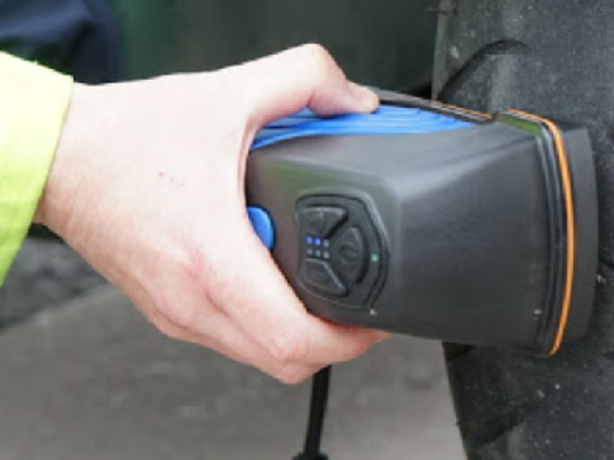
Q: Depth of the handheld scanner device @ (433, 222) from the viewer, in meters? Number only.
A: 0.813
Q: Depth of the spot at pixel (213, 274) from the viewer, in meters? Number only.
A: 0.846
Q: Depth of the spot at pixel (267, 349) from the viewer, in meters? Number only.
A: 0.861
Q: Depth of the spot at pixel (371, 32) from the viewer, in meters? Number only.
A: 1.111
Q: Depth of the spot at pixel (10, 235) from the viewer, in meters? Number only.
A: 0.861
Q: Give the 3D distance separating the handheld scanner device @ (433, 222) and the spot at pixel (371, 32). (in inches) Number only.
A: 12.5
